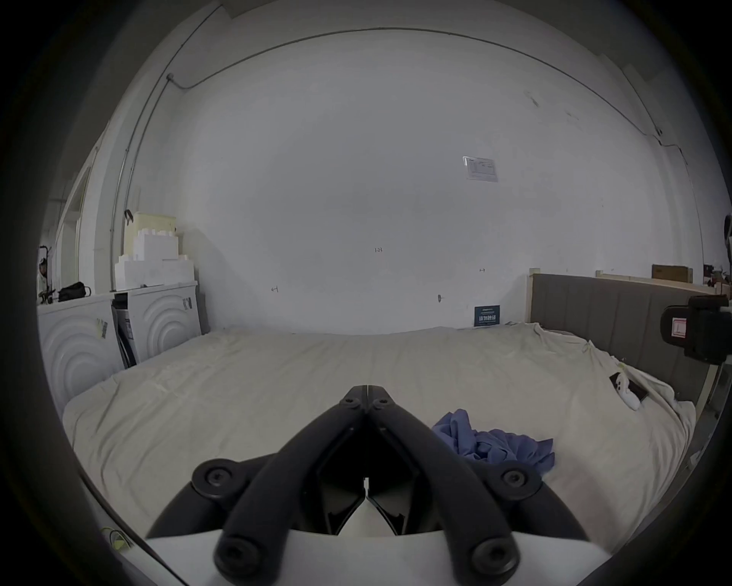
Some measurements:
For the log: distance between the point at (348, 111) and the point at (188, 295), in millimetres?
1575 millimetres.
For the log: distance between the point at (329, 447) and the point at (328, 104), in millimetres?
1683 millimetres.
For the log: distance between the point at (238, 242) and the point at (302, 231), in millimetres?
472 millimetres.
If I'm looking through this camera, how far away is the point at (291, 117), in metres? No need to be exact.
1.10 metres.
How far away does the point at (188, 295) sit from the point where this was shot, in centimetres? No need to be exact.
109 centimetres.
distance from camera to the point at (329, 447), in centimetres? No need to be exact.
6 centimetres.
